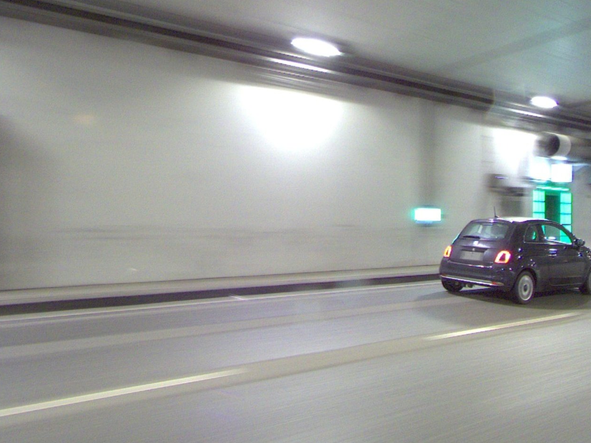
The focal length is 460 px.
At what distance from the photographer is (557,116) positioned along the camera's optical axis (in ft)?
51.5

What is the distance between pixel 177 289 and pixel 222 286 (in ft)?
2.69

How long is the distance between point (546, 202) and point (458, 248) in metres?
10.8

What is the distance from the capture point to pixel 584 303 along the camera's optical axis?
321 inches

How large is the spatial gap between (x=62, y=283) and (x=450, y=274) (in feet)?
21.6

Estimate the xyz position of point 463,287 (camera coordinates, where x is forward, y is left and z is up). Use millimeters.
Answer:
(7785, -2739, -1035)

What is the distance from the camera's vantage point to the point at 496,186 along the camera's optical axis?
577 inches

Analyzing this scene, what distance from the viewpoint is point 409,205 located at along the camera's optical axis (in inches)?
493

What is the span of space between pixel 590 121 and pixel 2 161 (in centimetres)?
1880

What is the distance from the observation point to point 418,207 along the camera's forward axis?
41.8 ft

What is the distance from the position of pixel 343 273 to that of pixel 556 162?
399 inches

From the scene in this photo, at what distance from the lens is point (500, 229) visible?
844 centimetres

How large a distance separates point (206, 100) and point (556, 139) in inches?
496

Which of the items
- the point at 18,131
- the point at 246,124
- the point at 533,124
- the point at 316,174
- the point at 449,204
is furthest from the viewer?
the point at 533,124

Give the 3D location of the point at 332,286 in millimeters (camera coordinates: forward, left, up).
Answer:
(9216, -718, -1226)

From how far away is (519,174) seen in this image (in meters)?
15.3

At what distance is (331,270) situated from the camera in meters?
10.5

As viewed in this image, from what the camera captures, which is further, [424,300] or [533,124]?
[533,124]

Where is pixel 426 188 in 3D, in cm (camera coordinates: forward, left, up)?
(1282, -352, 87)

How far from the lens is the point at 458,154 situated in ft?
44.7

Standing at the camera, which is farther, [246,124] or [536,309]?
[246,124]

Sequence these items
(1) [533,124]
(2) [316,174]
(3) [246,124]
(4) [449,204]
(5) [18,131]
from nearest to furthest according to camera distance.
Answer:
(5) [18,131]
(3) [246,124]
(2) [316,174]
(4) [449,204]
(1) [533,124]

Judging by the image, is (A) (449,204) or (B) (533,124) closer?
(A) (449,204)
